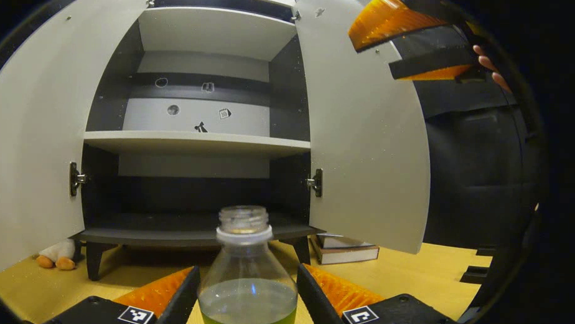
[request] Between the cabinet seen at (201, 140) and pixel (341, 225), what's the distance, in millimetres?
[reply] roughly 293 mm
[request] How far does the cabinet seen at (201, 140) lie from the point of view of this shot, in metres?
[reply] The camera is 0.318 m from the cabinet seen at (201, 140).
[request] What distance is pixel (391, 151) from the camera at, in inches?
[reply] It's 10.0 in away.
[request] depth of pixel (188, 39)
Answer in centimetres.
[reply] Roughly 47.4 cm from the viewpoint.
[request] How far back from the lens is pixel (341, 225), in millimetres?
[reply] 327 mm or so.
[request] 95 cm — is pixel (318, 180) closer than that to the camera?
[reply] yep
